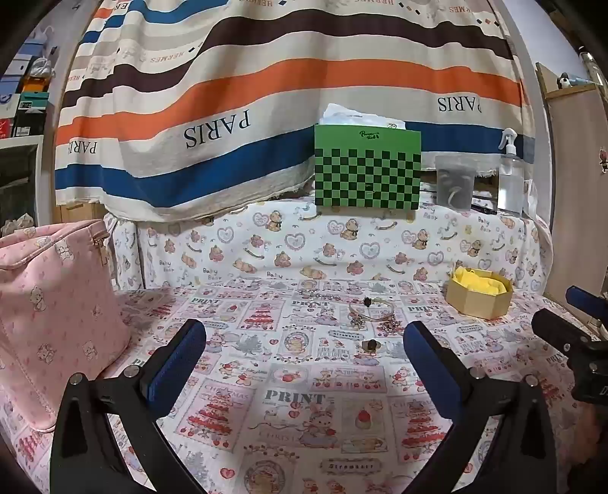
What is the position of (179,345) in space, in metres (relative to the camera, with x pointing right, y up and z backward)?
(-0.050, -0.038, -0.080)

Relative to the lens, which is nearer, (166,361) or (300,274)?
(166,361)

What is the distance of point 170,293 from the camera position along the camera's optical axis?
14.70 inches

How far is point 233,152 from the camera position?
0.357 m

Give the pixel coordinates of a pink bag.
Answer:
[49, 312]

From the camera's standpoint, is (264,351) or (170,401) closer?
(170,401)

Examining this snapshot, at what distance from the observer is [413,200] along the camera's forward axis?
34.2 cm

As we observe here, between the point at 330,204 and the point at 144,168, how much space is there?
1.102 feet

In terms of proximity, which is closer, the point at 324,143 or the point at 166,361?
the point at 166,361

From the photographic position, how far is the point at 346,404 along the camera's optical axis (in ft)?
0.550

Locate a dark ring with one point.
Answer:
(371, 345)

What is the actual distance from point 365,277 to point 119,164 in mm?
590

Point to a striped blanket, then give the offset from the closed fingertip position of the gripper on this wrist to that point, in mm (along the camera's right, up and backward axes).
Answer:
(266, 95), offset (-61, 301, -196)

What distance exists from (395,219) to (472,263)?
20.3cm

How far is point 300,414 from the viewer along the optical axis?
161 millimetres

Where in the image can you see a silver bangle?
[371, 308]

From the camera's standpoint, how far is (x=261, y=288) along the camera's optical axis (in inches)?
15.52

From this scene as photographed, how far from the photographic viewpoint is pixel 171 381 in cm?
6.8

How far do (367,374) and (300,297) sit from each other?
17.5cm

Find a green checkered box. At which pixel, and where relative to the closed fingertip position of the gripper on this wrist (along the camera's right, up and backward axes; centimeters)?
(366,171), offset (9.8, 16.1, -20.6)

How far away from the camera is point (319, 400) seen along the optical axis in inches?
6.87

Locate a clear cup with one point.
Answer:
(455,182)

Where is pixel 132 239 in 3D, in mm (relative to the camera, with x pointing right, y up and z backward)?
(-386, 32, -427)
